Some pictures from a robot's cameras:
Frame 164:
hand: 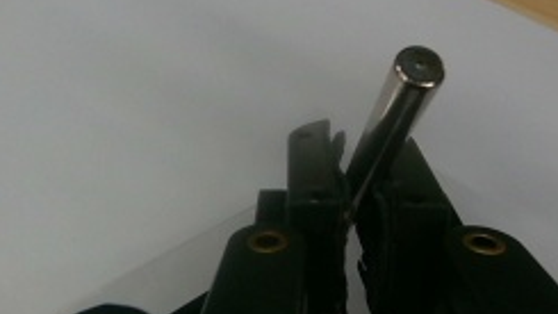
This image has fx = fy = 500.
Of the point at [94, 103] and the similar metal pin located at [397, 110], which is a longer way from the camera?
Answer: The point at [94, 103]
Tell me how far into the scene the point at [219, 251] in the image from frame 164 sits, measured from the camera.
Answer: 5.3 inches
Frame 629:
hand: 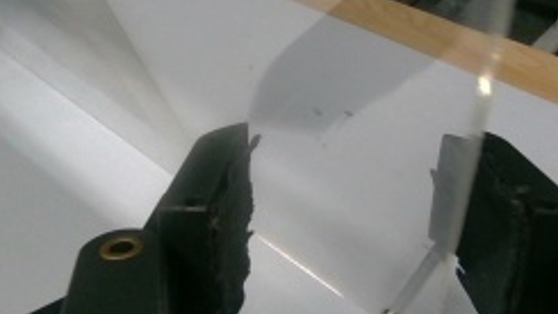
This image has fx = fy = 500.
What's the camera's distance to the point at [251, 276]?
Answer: 7.7 inches
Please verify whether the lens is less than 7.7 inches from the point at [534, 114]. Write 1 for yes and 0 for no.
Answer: 0
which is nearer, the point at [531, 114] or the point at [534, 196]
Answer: The point at [534, 196]
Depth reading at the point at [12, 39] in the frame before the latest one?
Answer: 6.4 inches
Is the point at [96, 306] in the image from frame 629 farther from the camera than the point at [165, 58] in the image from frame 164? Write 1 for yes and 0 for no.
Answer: 0
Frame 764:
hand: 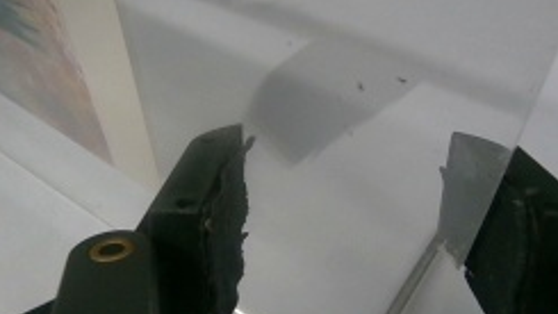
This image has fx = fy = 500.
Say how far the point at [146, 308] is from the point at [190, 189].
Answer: 1.0 inches
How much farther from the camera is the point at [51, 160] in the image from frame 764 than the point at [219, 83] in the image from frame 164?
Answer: 3.3 inches
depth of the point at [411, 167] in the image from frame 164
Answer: 3.5 inches
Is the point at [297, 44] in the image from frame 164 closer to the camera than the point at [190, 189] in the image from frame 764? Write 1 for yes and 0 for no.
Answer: 0
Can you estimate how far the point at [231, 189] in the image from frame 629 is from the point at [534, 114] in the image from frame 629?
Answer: 9.0 inches
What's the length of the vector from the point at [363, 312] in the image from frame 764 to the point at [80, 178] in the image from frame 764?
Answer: 5.6 inches
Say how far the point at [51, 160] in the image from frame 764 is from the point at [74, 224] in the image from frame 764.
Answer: 1.6 inches
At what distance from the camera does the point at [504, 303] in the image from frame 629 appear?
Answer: 3.2 inches
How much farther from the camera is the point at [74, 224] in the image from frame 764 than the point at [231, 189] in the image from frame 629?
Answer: 5.1 inches
